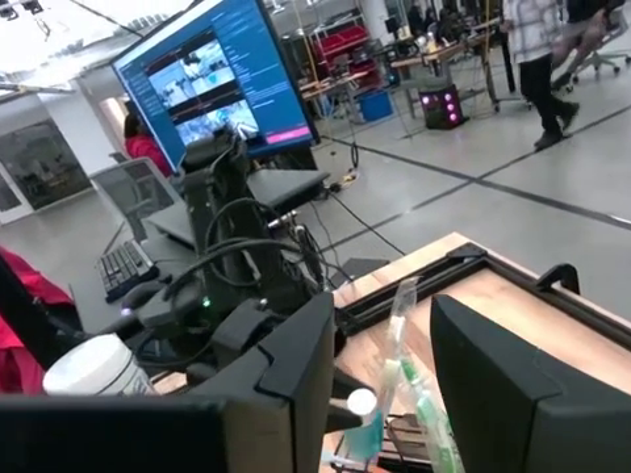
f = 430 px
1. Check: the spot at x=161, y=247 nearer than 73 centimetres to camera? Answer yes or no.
no
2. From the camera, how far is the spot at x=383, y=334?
75 centimetres, roughly.
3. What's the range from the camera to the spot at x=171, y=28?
The camera is 116 centimetres from the spot at x=171, y=28.
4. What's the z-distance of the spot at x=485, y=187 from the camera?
It's roughly 323 centimetres from the lens.
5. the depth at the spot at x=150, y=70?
Approximately 130 centimetres.
